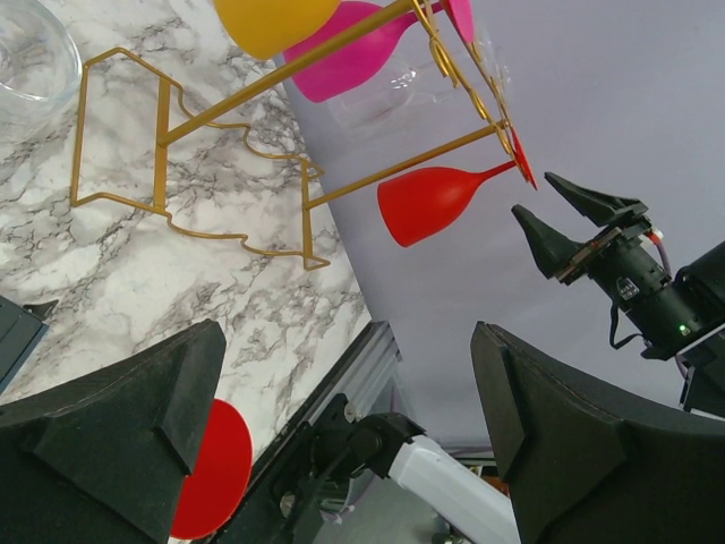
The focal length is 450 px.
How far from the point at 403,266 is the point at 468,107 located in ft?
0.951

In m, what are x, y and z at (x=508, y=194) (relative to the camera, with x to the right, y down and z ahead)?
(0.218, -0.128, 0.682)

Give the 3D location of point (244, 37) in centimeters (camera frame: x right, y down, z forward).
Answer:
(-10.2, -19.9, 36.6)

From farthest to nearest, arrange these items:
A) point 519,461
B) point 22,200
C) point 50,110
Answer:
point 22,200, point 50,110, point 519,461

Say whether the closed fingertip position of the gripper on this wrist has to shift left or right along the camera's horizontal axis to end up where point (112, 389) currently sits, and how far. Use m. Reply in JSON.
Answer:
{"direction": "left", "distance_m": 0.044}

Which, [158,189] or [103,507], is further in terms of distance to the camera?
[158,189]

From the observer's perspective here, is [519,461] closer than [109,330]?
Yes

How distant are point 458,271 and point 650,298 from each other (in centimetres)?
36.4

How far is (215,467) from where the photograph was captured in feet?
1.028

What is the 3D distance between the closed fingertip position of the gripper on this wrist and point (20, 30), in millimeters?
231

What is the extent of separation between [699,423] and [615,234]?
0.414 meters

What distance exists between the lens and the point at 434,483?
515mm

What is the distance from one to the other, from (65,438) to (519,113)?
0.669 metres

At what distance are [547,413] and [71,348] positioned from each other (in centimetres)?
41.0

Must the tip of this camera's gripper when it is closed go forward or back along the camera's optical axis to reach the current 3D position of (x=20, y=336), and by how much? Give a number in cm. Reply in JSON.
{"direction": "forward", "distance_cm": 16.2}

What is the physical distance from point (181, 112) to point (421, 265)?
45.1cm

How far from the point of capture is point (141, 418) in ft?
0.322

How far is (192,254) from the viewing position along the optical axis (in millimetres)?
505

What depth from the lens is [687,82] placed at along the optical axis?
1.763ft

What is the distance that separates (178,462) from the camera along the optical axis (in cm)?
11.7

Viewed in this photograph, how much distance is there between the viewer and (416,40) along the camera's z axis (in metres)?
0.642

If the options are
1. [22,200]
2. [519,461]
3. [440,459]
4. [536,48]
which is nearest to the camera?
[519,461]

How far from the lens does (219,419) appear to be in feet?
1.021

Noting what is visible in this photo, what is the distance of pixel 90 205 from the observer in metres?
0.414

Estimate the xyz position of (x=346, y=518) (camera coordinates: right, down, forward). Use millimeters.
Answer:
(-30, 360, 659)

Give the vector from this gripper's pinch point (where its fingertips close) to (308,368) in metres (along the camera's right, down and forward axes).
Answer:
(-0.078, 0.115, 0.503)
